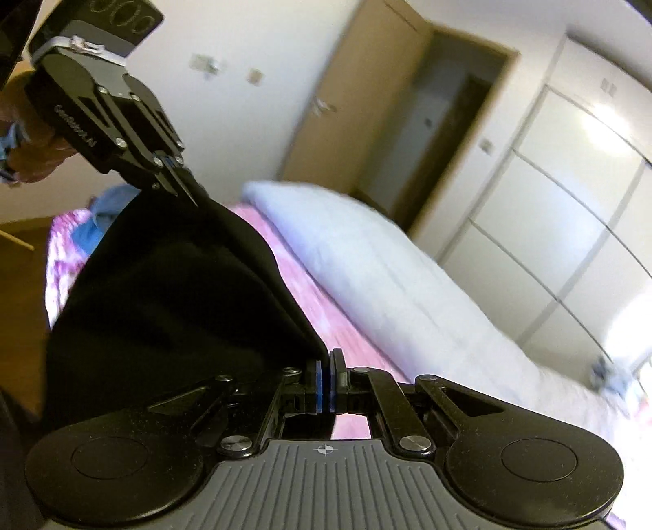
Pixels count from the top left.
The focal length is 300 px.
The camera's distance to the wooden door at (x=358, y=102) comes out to 190 centimetres.
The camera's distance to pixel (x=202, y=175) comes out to 177 centimetres.
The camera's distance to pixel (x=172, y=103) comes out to 133 centimetres.
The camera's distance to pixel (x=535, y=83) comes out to 129 centimetres.
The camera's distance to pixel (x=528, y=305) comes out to 161 centimetres.
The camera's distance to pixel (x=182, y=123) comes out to 145 centimetres.
